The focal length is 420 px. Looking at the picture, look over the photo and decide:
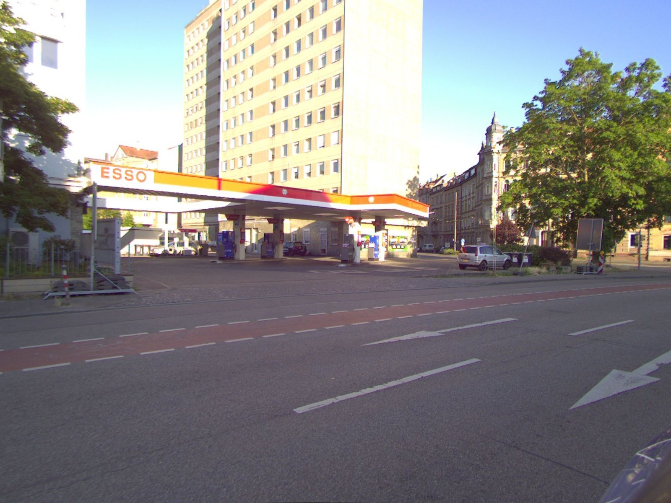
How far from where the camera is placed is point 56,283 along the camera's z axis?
35.9 ft

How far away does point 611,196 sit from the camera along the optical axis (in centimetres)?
3581

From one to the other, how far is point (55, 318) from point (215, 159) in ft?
217

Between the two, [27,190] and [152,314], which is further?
[27,190]

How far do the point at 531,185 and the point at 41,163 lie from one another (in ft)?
120

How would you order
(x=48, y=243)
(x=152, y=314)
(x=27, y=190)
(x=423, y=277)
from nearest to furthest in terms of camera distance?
1. (x=152, y=314)
2. (x=27, y=190)
3. (x=48, y=243)
4. (x=423, y=277)

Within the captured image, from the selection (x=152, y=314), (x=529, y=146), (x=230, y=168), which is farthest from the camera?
(x=230, y=168)

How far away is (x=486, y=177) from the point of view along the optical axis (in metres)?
72.8

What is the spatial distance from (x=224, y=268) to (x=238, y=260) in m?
7.25

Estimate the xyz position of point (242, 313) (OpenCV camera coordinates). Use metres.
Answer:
(-2.13, 1.36, 9.44)

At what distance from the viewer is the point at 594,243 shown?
27811 mm

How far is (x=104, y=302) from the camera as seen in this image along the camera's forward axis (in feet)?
34.2

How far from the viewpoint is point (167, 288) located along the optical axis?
1312 centimetres

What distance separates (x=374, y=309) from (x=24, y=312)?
797cm

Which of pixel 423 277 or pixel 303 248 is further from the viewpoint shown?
pixel 303 248

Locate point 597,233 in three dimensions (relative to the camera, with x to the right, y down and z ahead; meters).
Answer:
(16.88, -1.10, 27.72)

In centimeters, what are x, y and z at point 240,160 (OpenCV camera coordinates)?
(-1280, -1174, 5536)

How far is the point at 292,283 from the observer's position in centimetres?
1580

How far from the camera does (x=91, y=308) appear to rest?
9673mm

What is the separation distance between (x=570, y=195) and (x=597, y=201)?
9.52 feet

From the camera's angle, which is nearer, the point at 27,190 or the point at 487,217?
the point at 27,190

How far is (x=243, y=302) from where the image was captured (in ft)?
37.4

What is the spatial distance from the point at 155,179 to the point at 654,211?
37.2 m
